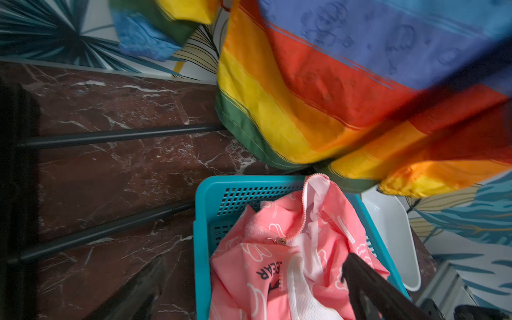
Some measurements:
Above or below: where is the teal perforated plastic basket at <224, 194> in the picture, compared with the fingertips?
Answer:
The teal perforated plastic basket at <224, 194> appears above the fingertips in the picture.
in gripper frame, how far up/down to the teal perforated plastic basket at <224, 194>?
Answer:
The up/down move of the end effector in its own frame that lines it up with the teal perforated plastic basket at <224, 194> is 9.5 cm down.
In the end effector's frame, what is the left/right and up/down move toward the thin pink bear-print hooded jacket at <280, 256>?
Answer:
The alignment correction needed for the thin pink bear-print hooded jacket at <280, 256> in the tool frame is 3.0 cm right and 11.0 cm down.
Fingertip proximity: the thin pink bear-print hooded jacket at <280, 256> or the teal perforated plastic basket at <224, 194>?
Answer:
Among the thin pink bear-print hooded jacket at <280, 256> and the teal perforated plastic basket at <224, 194>, the end effector's fingertips are closer to the thin pink bear-print hooded jacket.
